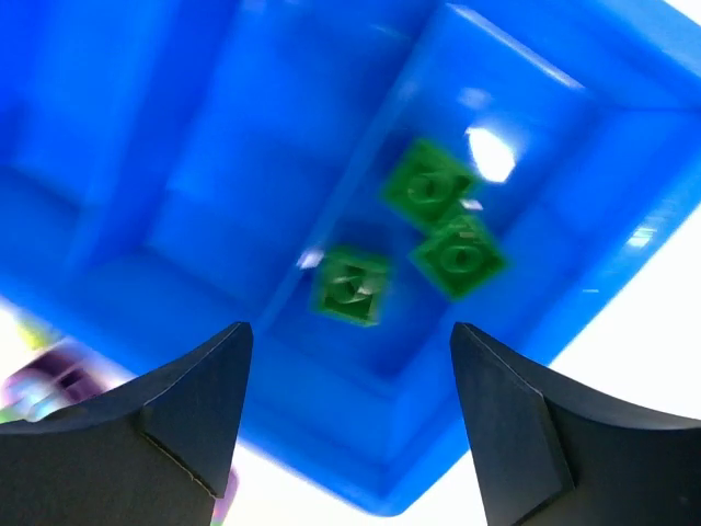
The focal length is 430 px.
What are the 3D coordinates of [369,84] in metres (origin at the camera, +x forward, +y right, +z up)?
(0.194, 0.005, 0.083)

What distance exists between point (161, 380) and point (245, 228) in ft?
0.473

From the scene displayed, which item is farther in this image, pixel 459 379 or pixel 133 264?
pixel 133 264

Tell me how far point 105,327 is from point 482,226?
0.562 feet

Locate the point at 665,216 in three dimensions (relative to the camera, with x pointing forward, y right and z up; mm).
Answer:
(124, 89, 15)

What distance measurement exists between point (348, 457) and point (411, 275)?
91mm

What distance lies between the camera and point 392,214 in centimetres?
21.2

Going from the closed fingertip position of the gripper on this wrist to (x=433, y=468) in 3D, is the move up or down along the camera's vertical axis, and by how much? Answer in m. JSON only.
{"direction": "down", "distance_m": 0.057}

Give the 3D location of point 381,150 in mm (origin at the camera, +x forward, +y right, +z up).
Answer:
(203, 11, 55)

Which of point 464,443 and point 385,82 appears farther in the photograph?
point 385,82

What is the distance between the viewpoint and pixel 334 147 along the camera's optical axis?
0.677ft

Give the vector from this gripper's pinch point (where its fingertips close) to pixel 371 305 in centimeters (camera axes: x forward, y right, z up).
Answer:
(5.3, 0.9, 0.4)

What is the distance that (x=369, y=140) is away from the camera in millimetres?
202

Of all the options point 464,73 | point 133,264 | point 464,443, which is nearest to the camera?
point 464,443

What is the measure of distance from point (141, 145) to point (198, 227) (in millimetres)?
55

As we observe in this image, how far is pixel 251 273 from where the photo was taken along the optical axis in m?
0.235

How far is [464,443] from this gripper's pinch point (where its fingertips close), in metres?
0.063

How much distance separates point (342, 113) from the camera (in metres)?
0.201

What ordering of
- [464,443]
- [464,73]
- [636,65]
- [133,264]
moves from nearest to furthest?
[636,65], [464,443], [464,73], [133,264]

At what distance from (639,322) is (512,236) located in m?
0.086

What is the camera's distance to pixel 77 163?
228 mm

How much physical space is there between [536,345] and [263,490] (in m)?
0.238

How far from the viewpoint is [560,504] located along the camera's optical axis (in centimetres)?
7.3

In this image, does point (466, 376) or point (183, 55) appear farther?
point (183, 55)

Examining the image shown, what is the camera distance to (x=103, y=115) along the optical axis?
0.217m

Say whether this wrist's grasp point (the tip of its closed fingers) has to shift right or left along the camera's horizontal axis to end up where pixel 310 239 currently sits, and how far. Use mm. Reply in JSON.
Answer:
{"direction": "left", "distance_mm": 22}

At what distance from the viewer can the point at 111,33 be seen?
0.203 metres
